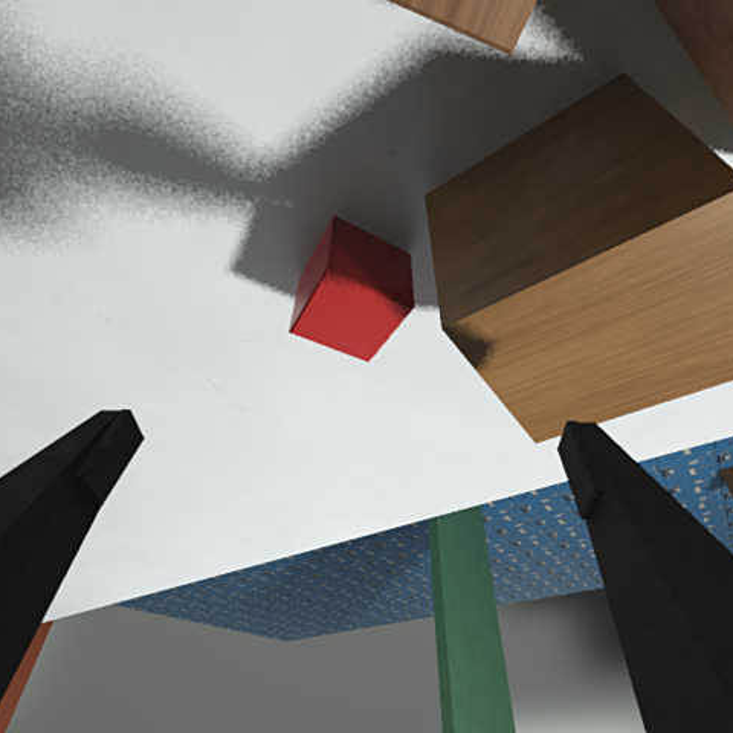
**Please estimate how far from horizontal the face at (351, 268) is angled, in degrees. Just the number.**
90

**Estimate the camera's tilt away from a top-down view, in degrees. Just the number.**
49

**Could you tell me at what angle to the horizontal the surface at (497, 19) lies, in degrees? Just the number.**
0

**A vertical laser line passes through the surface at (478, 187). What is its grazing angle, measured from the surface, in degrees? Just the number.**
0

